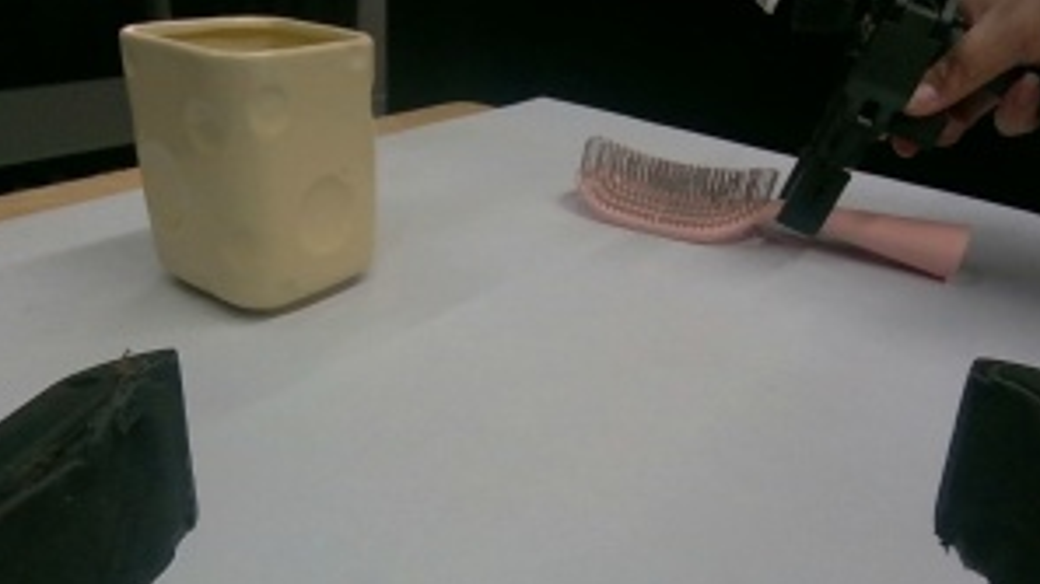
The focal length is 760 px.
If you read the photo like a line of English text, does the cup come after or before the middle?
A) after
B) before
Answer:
B)
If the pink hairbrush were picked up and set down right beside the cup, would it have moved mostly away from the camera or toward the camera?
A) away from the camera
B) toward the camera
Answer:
B)
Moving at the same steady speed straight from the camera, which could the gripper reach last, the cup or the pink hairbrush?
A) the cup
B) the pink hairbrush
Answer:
B)
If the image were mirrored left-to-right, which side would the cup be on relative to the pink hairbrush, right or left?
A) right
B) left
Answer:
A)
